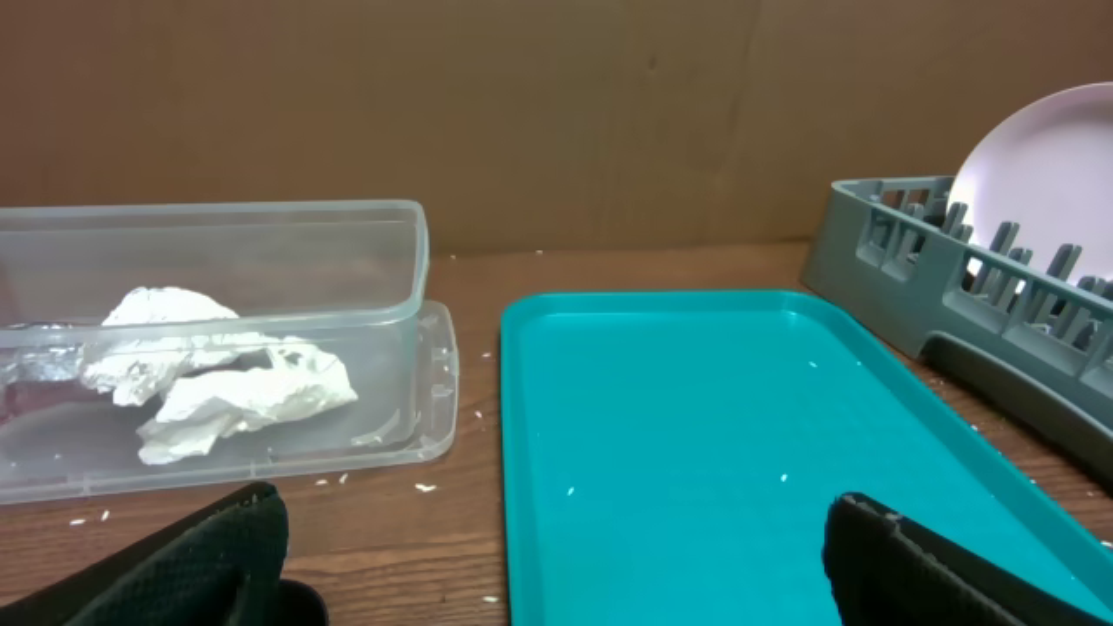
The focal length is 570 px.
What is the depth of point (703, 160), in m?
0.619
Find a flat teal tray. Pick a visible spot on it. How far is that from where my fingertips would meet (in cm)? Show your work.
Where the fingertips would meet: pixel (552, 515), depth ≈ 9.5 cm
Flat teal tray: pixel (731, 454), depth ≈ 35.3 cm
Forward = object depth - fingertip depth = 35.3 - 9.5 = 25.8 cm
Right of the fingertips ≈ 10.9 cm
Down from the fingertips ≈ 5.4 cm
Straight-line distance = sqrt(forward^2 + right^2 + down^2) = sqrt(25.8^2 + 10.9^2 + 5.4^2) = 28.5 cm
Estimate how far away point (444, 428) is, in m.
0.362
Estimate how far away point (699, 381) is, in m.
0.422
